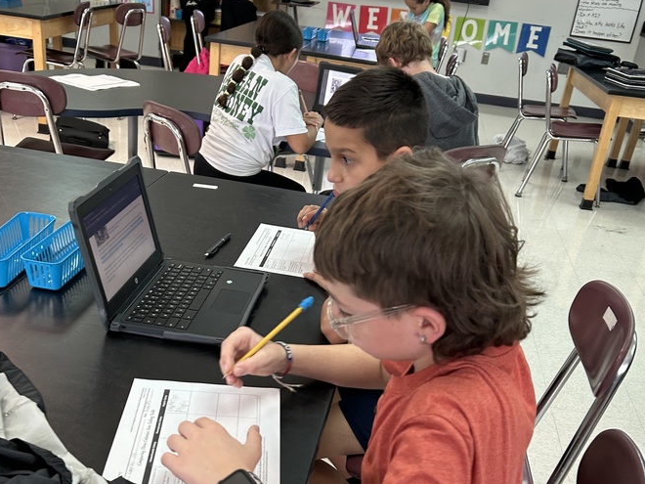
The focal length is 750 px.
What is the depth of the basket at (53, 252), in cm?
146.0
